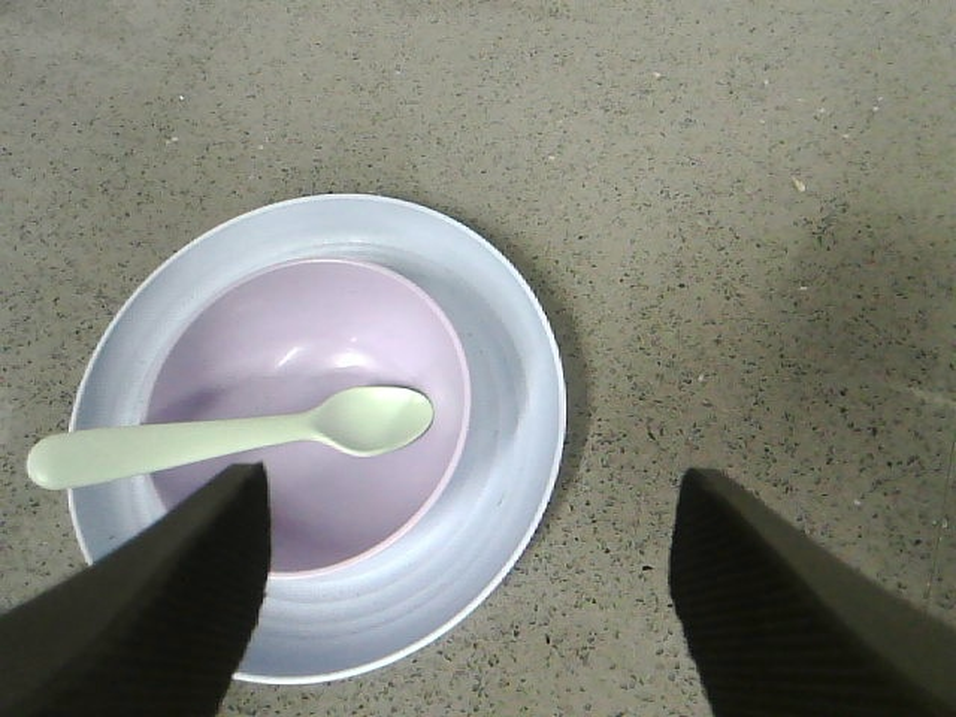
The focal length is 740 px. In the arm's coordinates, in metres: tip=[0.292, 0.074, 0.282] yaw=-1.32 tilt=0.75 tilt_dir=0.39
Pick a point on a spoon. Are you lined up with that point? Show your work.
Spoon: at (366, 421)
Going straight down, the gripper lands at: (529, 583)
Error right in the image: about -0.071 m
Error up in the image: about 0.068 m
Image right, in the arm's axes = (cos(yaw), sin(yaw)) = (cos(-1.32), sin(-1.32)) = (0.248, -0.969)
Image up, in the arm's axes = (-sin(yaw), cos(yaw)) = (0.969, 0.248)
Move = error right * image right + error up * image up = -0.071 * (0.248, -0.969) + 0.068 * (0.969, 0.248) = (0.048, 0.086) m
Target = tip + move = (0.292, 0.074) + (0.048, 0.086) = (0.340, 0.160) m
Distance to move = sqrt(0.048^2 + 0.086^2) = 0.098 m
Lined up (within 0.02 m)? 0.098 >= 0.02, so no
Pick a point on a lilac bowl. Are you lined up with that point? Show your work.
Lilac bowl: at (300, 332)
Going straight down, the gripper lands at: (529, 583)
Error right in the image: about -0.106 m
Error up in the image: about 0.112 m
Image right, in the arm's axes = (cos(yaw), sin(yaw)) = (cos(-1.32), sin(-1.32)) = (0.248, -0.969)
Image up, in the arm's axes = (-sin(yaw), cos(yaw)) = (0.969, 0.248)
Move = error right * image right + error up * image up = -0.106 * (0.248, -0.969) + 0.112 * (0.969, 0.248) = (0.082, 0.130) m
Target = tip + move = (0.292, 0.074) + (0.082, 0.130) = (0.374, 0.204) m
Distance to move = sqrt(0.082^2 + 0.130^2) = 0.154 m
Lined up (within 0.02 m)? 0.154 >= 0.02, so no
